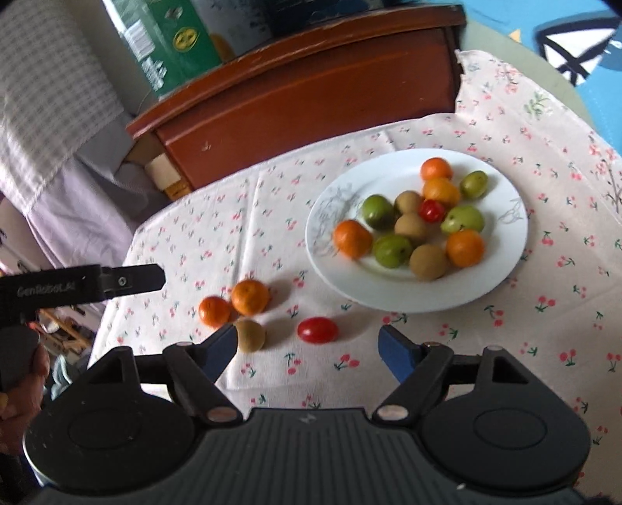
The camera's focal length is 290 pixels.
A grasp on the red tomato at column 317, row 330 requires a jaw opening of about 2.1cm.
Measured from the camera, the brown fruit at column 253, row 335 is 21.7cm away.
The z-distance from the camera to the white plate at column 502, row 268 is 17.5cm.
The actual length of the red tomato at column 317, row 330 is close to 3.2cm.
